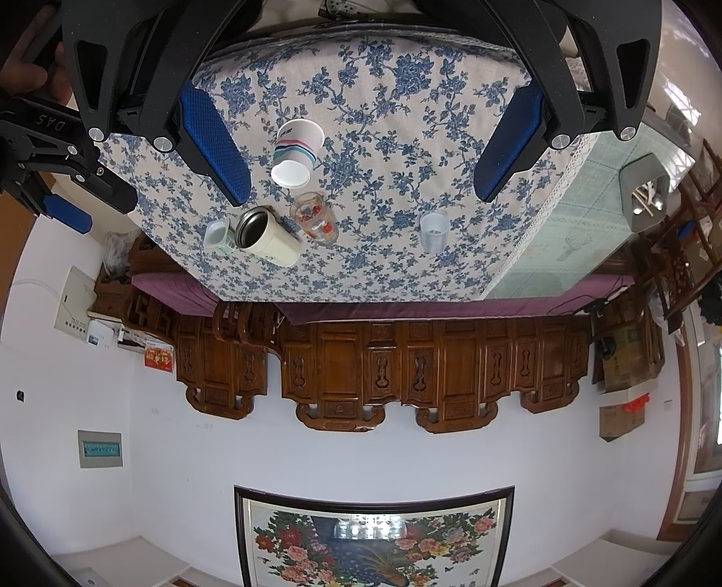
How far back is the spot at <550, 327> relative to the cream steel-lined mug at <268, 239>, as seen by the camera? 1038 mm
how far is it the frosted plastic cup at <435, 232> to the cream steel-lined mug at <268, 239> 313 mm
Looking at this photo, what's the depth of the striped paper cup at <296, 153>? 317 mm
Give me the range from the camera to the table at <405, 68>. 265 mm
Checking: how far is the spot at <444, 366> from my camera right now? 1530 mm
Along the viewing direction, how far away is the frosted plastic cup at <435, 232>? 503 mm
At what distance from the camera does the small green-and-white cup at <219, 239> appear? 539 mm
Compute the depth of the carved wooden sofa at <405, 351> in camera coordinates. 1557 mm
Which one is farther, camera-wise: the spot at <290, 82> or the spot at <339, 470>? The spot at <339, 470>
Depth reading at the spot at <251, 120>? 332 mm
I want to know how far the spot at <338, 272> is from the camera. 776 mm
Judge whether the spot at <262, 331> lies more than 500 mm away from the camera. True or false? True
